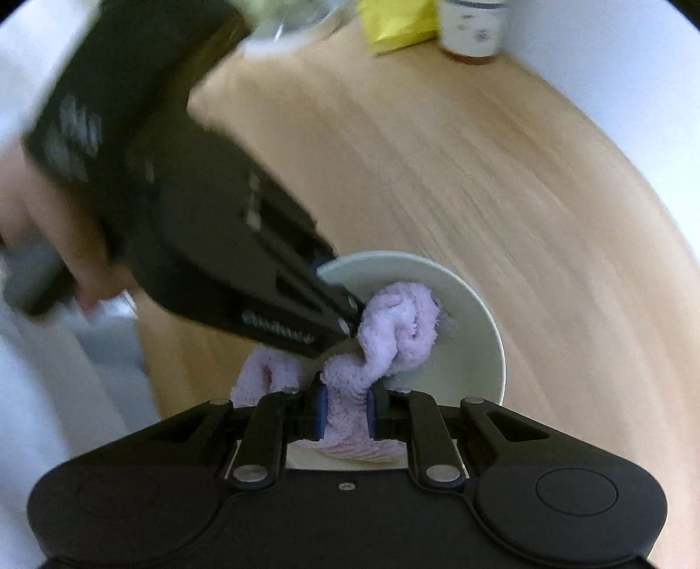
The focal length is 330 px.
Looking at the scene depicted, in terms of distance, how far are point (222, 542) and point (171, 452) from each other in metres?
0.030

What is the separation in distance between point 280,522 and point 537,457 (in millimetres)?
55

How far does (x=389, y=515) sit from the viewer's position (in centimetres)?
4.7

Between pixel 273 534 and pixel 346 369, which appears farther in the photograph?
pixel 346 369

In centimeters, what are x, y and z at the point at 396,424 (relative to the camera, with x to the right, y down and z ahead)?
(1.3, 3.7, 9.6)

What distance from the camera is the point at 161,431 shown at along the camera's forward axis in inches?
2.72

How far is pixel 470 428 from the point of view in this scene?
0.271ft

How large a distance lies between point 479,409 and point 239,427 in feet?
0.231

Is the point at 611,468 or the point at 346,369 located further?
the point at 346,369

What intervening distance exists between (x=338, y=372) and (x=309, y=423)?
1.20 inches

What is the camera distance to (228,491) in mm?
52

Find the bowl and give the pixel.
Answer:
[473,332]

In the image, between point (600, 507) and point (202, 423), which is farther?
point (202, 423)

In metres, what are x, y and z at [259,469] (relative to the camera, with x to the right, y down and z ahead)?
(-0.019, 0.033, 0.057)

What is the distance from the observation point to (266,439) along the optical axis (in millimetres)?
70

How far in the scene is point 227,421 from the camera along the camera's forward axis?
83 millimetres

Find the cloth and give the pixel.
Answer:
(385,337)

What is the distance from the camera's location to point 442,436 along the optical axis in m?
0.073

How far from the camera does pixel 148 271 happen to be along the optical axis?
0.072 m
